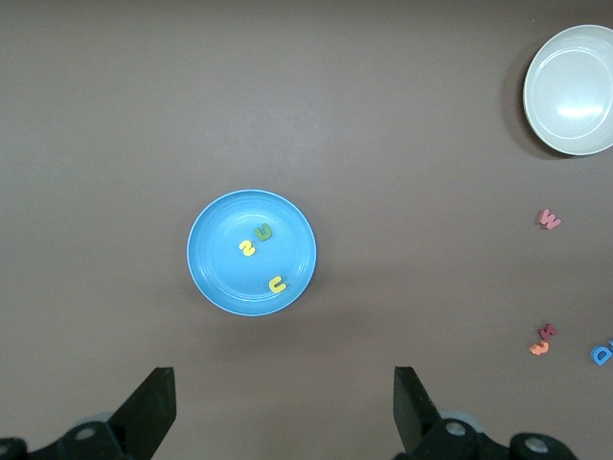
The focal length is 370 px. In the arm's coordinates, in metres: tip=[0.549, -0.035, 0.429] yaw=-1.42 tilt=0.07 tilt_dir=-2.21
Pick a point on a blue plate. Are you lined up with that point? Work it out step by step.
Blue plate: at (219, 264)
Spot straight below the gripper: (289, 236)
Gap right in the image ≈ -0.111 m
Gap up in the image ≈ -0.042 m
Image right, in the arm's axes = (cos(yaw), sin(yaw)) = (cos(-1.42), sin(-1.42)) = (0.150, -0.989)
Image up, in the arm's axes = (-sin(yaw), cos(yaw)) = (0.989, 0.150)
Move = gap right × image right + gap up × image up = -0.111 × (0.150, -0.989) + (-0.042) × (0.989, 0.150) = (-0.058, 0.103) m
Goal = tip + move = (0.549, -0.035) + (-0.058, 0.103) = (0.491, 0.068) m
Length of the move = √((-0.058)² + 0.103²) = 0.118 m
Lined up (within 0.02 m)? 0.118 ≥ 0.02, so no
